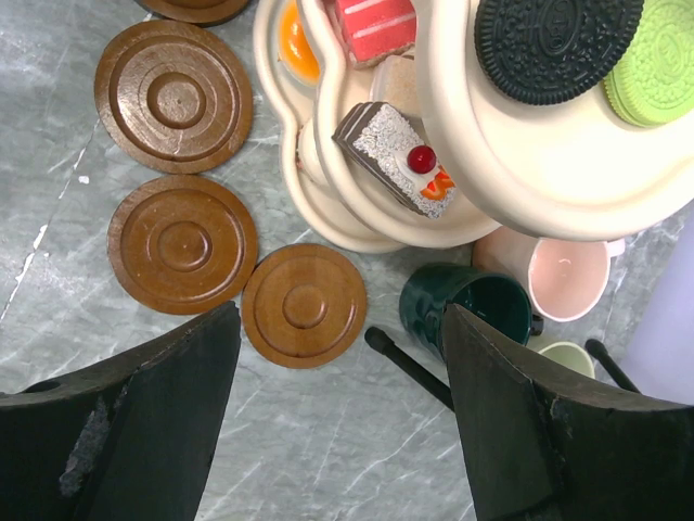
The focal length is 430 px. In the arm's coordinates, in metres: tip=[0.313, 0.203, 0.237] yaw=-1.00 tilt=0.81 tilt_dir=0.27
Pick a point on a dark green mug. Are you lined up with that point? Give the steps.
Dark green mug: pixel (492, 295)
Where the gripper would land if lowered straight down: (272, 252)
Error right in the image ~ 0.192 m
Error up in the image ~ -0.041 m
Image right, in the arm's axes = (cos(yaw), sin(yaw)) = (cos(-1.00), sin(-1.00)) = (0.540, -0.841)
Image up, in the arm's axes = (-sin(yaw), cos(yaw)) = (0.841, 0.540)
Move = error right * image right + error up * image up = 0.192 * (0.540, -0.841) + (-0.041) * (0.841, 0.540) = (0.069, -0.184) m
Target = tip + move = (0.313, 0.203) + (0.069, -0.184) = (0.382, 0.019) m
Length of the move = sqrt(0.069**2 + (-0.184)**2) = 0.197 m
Lined up (within 0.02 m)? 0.197 >= 0.02, so no
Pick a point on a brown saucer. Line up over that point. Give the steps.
Brown saucer: pixel (171, 89)
Where the gripper would land if lowered straight down: (272, 252)
Error right in the image ~ -0.072 m
Error up in the image ~ 0.125 m
Image right, in the arm's axes = (cos(yaw), sin(yaw)) = (cos(-1.00), sin(-1.00)) = (0.540, -0.841)
Image up, in the arm's axes = (-sin(yaw), cos(yaw)) = (0.841, 0.540)
Move = error right * image right + error up * image up = -0.072 * (0.540, -0.841) + 0.125 * (0.841, 0.540) = (0.066, 0.128) m
Target = tip + move = (0.313, 0.203) + (0.066, 0.128) = (0.379, 0.331) m
Length of the move = sqrt(0.066**2 + 0.128**2) = 0.144 m
Lined up already (within 0.02 m)? 0.144 >= 0.02, so no
